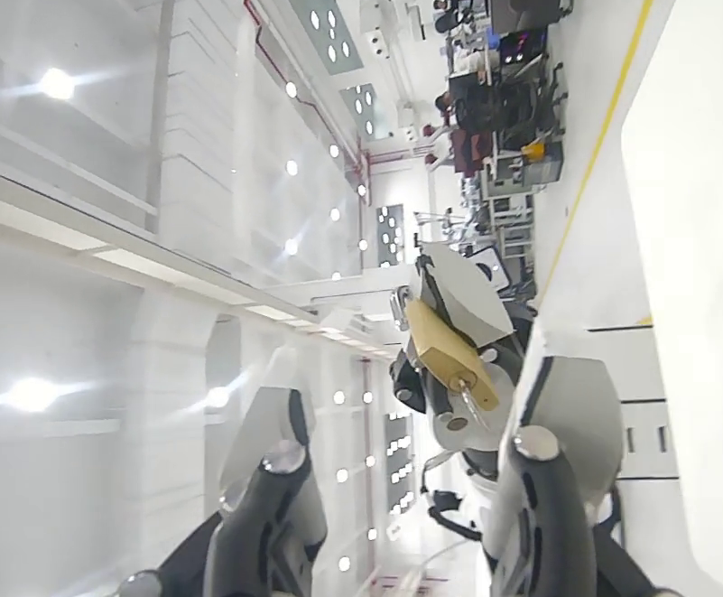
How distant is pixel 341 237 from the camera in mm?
6500

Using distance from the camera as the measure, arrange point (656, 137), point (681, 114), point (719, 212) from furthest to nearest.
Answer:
point (656, 137) > point (681, 114) > point (719, 212)

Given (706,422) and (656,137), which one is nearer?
(706,422)

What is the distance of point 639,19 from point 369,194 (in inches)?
185.22

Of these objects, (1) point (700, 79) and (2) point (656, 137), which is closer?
(1) point (700, 79)

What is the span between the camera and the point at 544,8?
11.195 feet

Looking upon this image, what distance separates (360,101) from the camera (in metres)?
6.50

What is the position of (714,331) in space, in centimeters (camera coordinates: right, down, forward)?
(35.1, 3.0, 40.4)

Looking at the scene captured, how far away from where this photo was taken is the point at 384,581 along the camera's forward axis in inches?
240.12

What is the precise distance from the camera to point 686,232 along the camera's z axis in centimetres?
44.8

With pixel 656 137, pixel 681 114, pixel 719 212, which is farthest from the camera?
pixel 656 137

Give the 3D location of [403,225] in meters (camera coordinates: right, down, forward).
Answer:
(0.655, -1.094, 6.492)

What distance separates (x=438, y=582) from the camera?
5.71m

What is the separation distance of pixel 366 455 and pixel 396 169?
4.37 m

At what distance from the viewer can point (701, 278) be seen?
0.42 metres

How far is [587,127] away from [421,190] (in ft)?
9.99

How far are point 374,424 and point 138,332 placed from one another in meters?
4.24

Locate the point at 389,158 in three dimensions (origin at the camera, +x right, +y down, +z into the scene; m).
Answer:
(0.446, -2.098, 6.647)

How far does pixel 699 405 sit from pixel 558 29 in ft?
16.56

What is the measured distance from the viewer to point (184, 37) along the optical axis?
13.000 ft

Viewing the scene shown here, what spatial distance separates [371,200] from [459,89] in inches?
94.92

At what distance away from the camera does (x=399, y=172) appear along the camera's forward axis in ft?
21.59
